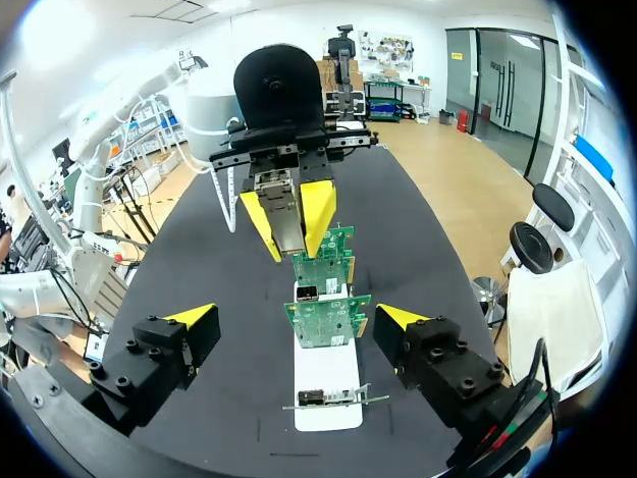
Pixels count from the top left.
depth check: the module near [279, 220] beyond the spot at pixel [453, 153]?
no
